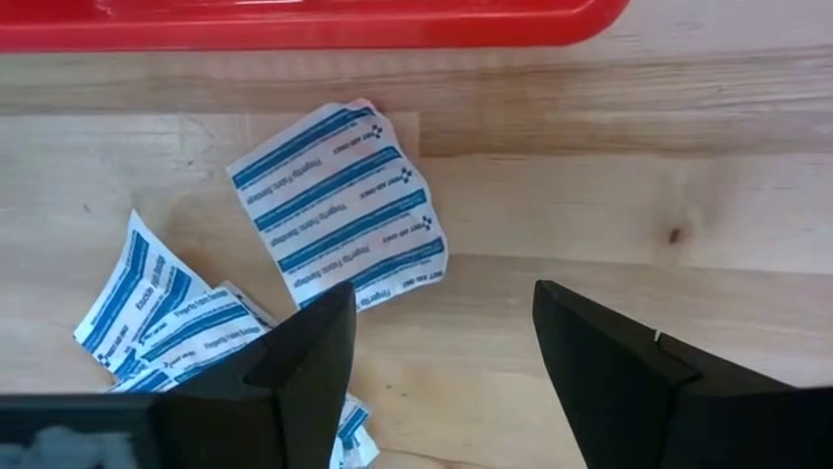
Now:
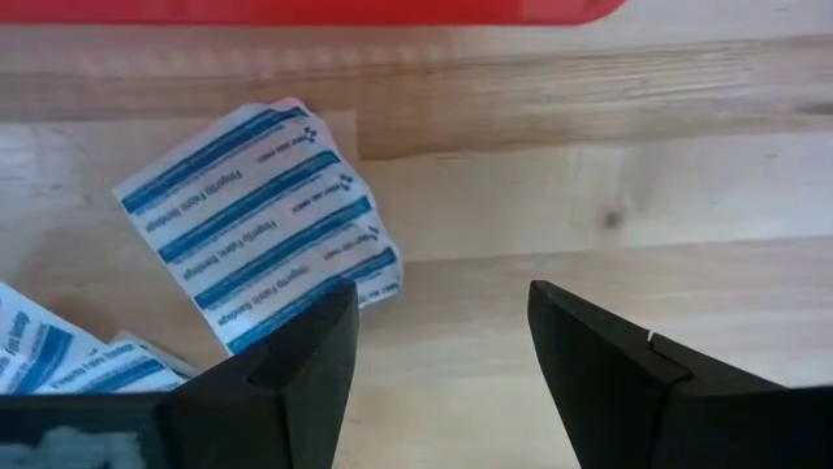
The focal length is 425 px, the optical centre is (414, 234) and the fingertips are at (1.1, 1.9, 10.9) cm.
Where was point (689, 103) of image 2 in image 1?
[773, 115]
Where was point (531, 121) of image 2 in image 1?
[587, 128]
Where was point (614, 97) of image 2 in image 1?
[684, 106]
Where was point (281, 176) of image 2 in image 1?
[352, 166]
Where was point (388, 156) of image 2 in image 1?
[445, 155]
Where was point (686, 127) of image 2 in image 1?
[770, 141]
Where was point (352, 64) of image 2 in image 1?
[419, 71]
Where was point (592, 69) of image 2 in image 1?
[659, 77]
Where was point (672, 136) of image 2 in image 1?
[751, 151]
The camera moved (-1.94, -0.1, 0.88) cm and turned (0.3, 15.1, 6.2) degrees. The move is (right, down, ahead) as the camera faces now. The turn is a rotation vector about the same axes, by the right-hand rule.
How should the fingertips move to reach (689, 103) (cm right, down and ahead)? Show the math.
In image 1: (773, 115)
Lens distortion: small
Corrected for the turn = (773, 115) rotated by (-0.3, -15.1, -6.2) degrees = (601, 109)
Shift in x = 601 - 689 = -88 px
Pixels from centre = 601 - 414 = 187 px
Depth = (focal length × move right - pixels from centre × move ahead) / shift = (425 × (-1.94) - 187 × 0.88) / (-88) = (-824.5 - 164.56) / (-88) = -989.06 / (-88) = 11.2 cm
Right of the camera = (x - centre x) × depth / focal length = (689 - 414) × 11.2 / 425 = 7.2 cm
Down from the camera = (y - centre y) × depth / focal length = (103 - 234) × 11.2 / 425 = -3.5 cm
Offset = (right, down, depth) - fingertips = (7.2, -3.5, 11.2) - (1.1, 1.9, 10.9) = (6.1, -5.4, 0.3) cm
Would closing now pinch that exact spot? no
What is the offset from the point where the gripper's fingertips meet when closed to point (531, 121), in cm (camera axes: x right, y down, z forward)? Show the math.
In image 1: (587, 128)
Lens distortion: small
Corrected for the turn = (587, 128) rotated by (-0.3, -15.1, -6.2) degrees = (455, 126)
Shift in x = 455 - 531 = -76 px
Pixels from centre = 455 - 414 = 41 px
Depth = (focal length × move right - pixels from centre × move ahead) / shift = (425 × (-1.94) - 41 × 0.88) / (-76) = (-824.5 - 36.08) / (-76) = -860.58 / (-76) = 11.3 cm
Right of the camera = (x - centre x) × depth / focal length = (531 - 414) × 11.3 / 425 = 3.1 cm
Down from the camera = (y - centre y) × depth / focal length = (121 - 234) × 11.3 / 425 = -3.0 cm
Offset = (right, down, depth) - fingertips = (3.1, -3.0, 11.3) - (1.1, 1.9, 10.9) = (2.0, -4.9, 0.4) cm
Would closing now pinch that exact spot? no
